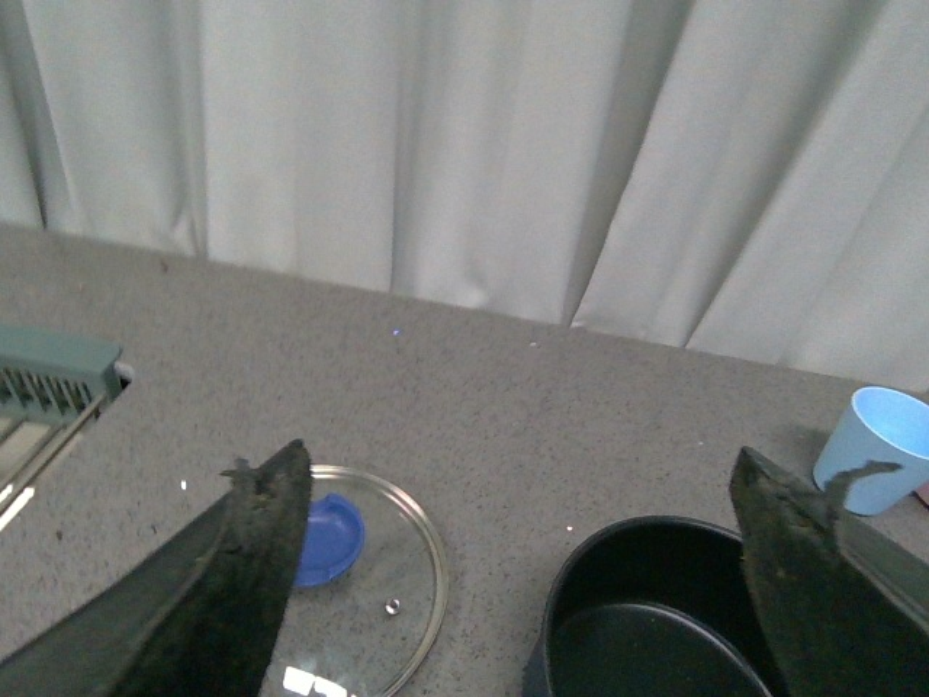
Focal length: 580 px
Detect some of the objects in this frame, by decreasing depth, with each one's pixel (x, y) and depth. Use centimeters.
white curtain: [751, 180], 51.4 cm
light blue cup: [881, 424], 47.0 cm
glass pot lid: [365, 630], 34.0 cm
blue plastic bowl: [334, 537], 33.3 cm

